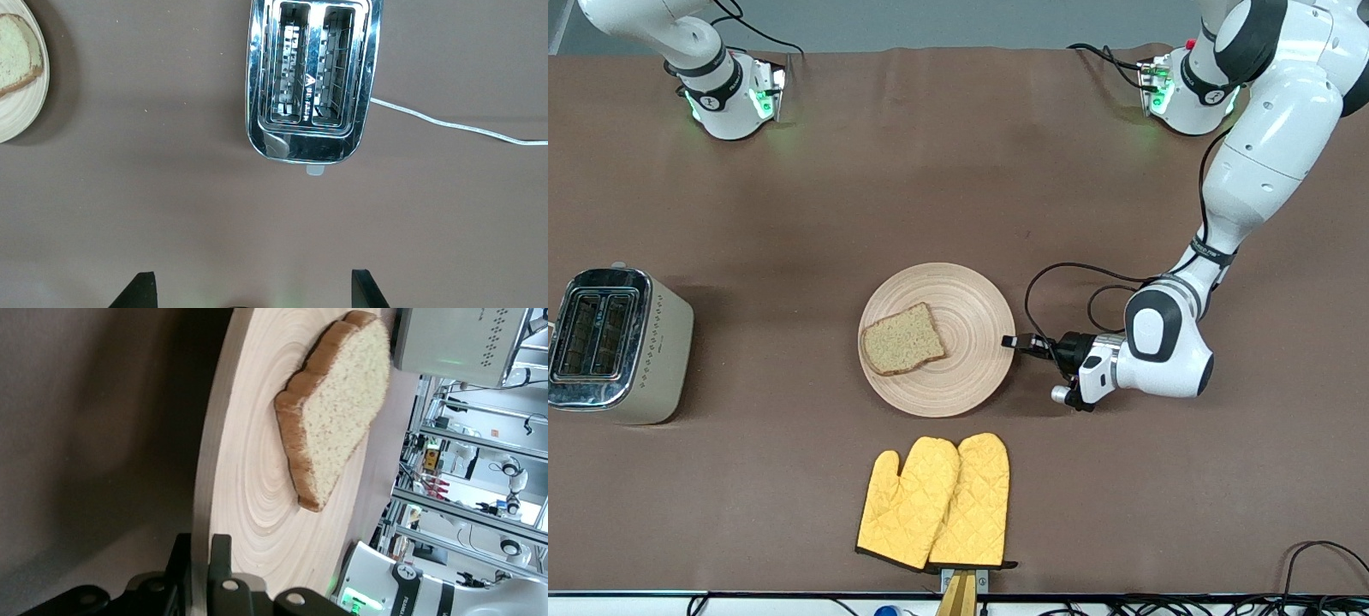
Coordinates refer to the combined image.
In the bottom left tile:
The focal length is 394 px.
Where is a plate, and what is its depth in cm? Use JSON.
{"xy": [263, 378], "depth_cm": 21.8}
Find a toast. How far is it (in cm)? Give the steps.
Pixel: (339, 410)
Edge pixels: (288, 470), (377, 316)
Size in pixels = √((377 − 288)² + (470 − 316)²) = 178 px
Real size ≈ 13.3 cm
Depth = focal length × real size / size in pixels = 394 × 13.3 / 178 = 29.4 cm
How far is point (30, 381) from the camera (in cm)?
12.2
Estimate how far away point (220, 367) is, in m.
0.135
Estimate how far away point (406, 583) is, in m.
0.794
